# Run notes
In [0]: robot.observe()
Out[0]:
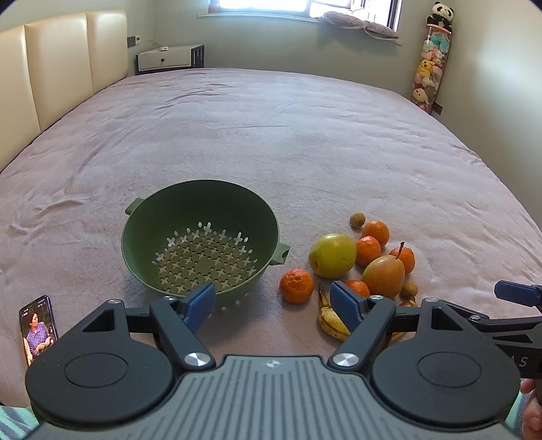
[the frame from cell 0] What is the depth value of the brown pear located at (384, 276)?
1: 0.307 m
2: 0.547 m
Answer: 1
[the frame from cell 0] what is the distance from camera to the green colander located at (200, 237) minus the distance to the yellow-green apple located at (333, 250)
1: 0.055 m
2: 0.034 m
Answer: 1
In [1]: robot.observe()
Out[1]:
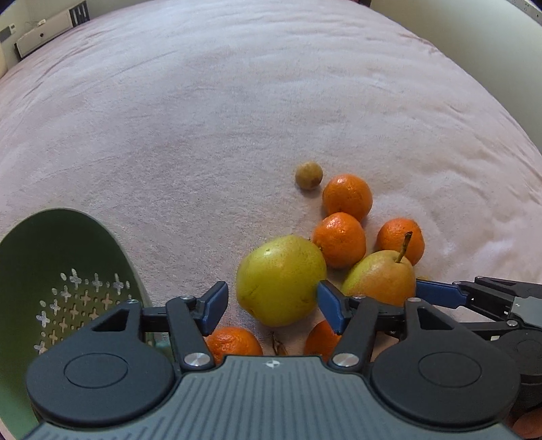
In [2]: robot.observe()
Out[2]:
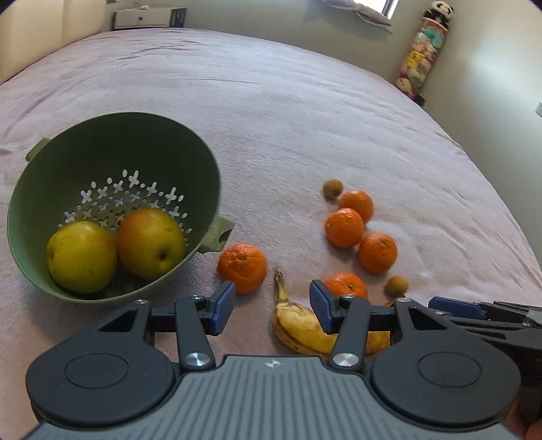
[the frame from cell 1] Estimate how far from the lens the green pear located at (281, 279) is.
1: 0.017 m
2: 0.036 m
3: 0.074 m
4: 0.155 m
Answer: 4
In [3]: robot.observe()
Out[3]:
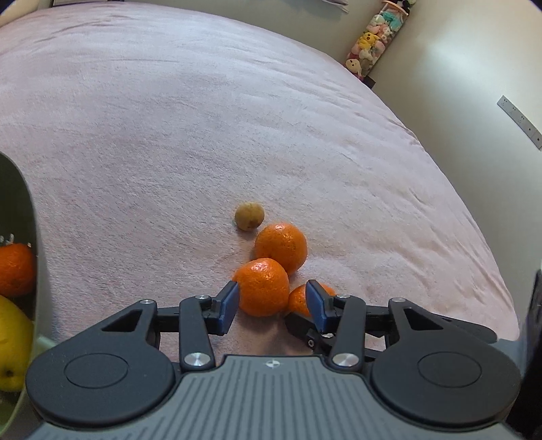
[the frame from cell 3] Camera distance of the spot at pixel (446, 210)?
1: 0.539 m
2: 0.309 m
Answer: 1
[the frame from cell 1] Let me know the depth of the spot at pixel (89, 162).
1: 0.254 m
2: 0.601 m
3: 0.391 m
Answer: 1
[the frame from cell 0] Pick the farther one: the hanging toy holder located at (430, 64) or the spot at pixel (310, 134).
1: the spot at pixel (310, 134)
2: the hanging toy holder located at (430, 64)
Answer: 2
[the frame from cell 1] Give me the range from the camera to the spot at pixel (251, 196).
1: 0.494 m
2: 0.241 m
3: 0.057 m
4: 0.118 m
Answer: 2
